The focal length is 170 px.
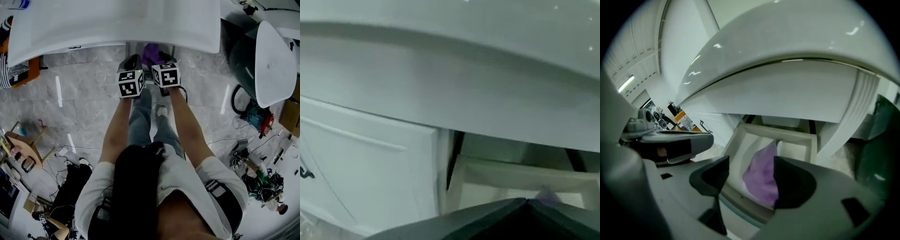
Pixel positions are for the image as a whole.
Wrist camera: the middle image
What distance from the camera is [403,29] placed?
98mm

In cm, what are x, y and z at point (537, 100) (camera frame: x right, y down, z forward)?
(7.6, -1.8, 13.3)

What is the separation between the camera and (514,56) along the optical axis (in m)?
0.117

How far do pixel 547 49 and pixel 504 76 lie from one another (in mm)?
51

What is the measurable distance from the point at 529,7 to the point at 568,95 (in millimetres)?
92

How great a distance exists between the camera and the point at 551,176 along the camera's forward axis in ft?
0.713

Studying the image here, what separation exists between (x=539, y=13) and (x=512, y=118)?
0.100m

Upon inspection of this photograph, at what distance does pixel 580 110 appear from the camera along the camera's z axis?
0.126 metres

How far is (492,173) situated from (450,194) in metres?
0.073

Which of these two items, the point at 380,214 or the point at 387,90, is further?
the point at 380,214

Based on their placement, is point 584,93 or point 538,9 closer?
point 538,9

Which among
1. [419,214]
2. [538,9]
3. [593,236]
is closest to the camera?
[593,236]

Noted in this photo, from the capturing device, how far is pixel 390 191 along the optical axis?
27.4 cm

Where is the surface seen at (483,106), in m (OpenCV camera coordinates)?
(0.030, -0.013, 0.151)

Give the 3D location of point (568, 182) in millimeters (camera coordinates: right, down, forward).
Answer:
(187, 110, 218)

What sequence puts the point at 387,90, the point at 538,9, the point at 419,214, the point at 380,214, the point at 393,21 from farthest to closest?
the point at 380,214 → the point at 419,214 → the point at 387,90 → the point at 393,21 → the point at 538,9

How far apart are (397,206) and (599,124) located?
346 millimetres

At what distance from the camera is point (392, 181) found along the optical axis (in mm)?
255

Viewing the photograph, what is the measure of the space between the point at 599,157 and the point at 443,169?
11.23 inches

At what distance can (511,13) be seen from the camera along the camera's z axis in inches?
2.97

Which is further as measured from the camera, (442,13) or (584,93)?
(584,93)

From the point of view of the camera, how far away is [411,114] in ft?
0.582

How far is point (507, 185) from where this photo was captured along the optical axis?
254 millimetres
